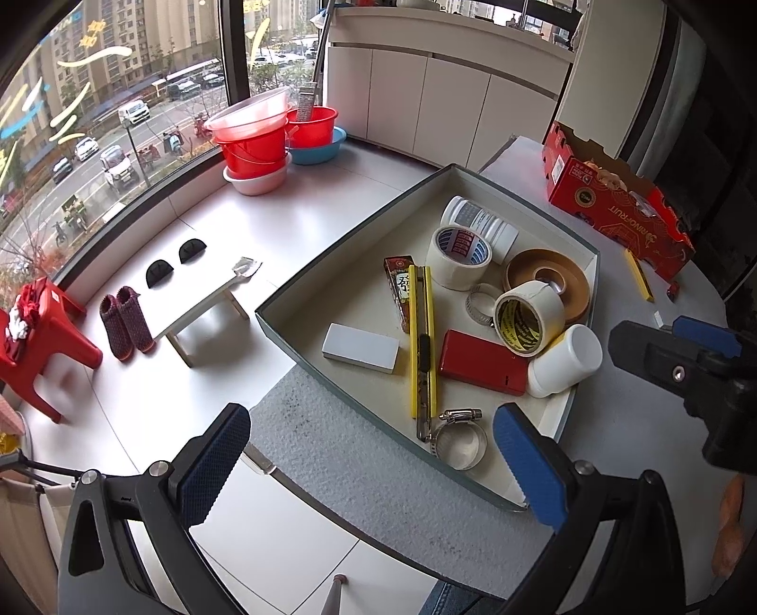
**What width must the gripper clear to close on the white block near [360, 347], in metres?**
0.024 m

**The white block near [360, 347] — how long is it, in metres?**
0.050 m

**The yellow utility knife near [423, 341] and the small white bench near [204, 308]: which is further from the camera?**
The small white bench

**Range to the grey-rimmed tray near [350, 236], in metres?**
0.221 m

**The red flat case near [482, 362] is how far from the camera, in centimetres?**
19.2 cm

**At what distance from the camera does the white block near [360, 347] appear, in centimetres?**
19.4 cm

